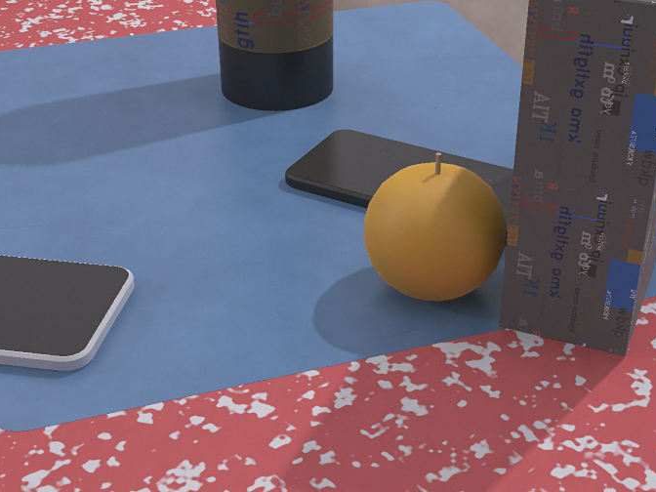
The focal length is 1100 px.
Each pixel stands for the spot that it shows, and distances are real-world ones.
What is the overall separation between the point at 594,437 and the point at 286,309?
0.520 feet

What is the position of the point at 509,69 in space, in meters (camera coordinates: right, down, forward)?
(0.127, -0.124, 0.771)

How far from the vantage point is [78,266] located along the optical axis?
21.53 inches

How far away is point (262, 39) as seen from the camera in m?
0.691

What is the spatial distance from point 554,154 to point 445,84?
0.301 meters

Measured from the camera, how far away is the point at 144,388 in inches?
18.90

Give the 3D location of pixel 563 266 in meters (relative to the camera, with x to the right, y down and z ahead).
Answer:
(0.104, 0.009, 0.484)

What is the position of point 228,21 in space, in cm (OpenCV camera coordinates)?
(-6.2, -14.1, 69.7)

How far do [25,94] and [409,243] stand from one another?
1.166 ft

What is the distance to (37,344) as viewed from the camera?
0.494 metres

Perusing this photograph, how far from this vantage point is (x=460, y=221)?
0.495m

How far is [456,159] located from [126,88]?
0.799ft

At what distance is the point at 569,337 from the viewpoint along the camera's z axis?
501 mm

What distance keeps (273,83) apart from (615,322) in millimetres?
306

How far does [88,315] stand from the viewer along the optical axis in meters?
0.512

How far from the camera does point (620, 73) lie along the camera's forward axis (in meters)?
0.430

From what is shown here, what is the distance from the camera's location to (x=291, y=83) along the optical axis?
0.708 meters
